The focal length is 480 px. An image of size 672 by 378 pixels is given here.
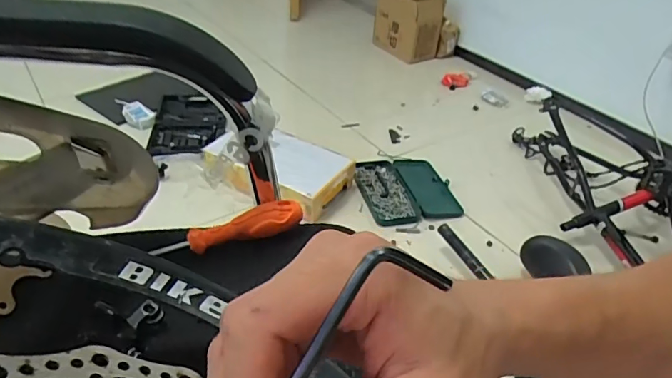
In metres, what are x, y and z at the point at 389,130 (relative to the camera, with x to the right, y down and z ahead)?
(0.168, -0.186, 1.513)

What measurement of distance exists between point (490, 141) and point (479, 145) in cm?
5.5

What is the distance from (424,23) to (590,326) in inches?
74.83

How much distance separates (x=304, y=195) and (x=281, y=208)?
2.236ft

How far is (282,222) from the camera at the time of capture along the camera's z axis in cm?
44.6

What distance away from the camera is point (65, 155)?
14.48 inches

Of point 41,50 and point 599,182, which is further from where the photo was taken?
point 599,182

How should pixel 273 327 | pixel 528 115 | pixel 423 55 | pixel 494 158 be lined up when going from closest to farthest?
pixel 273 327, pixel 494 158, pixel 528 115, pixel 423 55

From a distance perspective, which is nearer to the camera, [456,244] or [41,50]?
[41,50]

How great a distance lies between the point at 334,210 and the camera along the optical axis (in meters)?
1.203

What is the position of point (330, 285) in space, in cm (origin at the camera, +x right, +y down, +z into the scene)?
(-0.2, 2.8, 13.8)

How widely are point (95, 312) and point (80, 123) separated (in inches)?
6.48

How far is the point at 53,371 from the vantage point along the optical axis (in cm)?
17.9

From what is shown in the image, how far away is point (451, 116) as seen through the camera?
1659 mm

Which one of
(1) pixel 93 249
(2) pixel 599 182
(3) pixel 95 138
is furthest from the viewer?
(2) pixel 599 182

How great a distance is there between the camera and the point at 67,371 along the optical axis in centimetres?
18.4

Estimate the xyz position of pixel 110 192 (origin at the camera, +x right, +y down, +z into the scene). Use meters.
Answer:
(-0.177, 0.003, 0.376)

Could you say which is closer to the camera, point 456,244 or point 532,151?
point 456,244

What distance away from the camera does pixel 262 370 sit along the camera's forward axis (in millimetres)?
128

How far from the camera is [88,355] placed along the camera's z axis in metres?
0.196

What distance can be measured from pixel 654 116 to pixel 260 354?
5.450ft

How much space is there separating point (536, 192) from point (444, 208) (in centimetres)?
32.9

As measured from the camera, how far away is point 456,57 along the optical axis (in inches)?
76.87
